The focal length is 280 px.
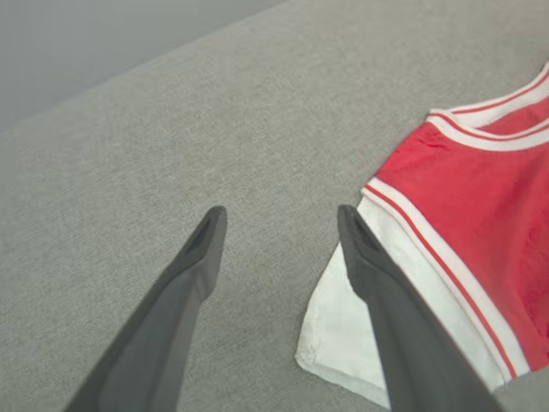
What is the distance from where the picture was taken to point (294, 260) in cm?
20.0

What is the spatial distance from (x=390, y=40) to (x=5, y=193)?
37.3 cm

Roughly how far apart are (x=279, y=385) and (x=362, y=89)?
9.32 inches

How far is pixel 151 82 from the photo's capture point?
0.260 meters

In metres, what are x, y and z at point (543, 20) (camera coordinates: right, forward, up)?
(0.275, 0.264, 0.189)

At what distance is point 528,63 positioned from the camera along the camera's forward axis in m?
0.246

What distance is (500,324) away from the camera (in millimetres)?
178

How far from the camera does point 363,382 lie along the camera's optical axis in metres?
0.182

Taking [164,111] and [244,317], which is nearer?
[244,317]

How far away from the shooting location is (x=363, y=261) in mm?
79

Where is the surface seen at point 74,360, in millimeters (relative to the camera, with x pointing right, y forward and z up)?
(-137, 187, -106)

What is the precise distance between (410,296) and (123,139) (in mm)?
247

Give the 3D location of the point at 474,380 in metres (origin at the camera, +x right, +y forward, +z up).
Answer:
(0.037, 0.051, -0.032)

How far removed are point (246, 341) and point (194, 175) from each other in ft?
0.417

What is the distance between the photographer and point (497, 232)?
0.192 m

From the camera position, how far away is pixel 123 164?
22.8 centimetres

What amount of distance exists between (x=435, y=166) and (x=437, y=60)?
114 millimetres

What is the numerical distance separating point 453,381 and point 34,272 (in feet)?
0.866

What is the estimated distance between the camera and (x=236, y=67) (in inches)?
10.13

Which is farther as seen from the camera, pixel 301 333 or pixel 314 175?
pixel 314 175
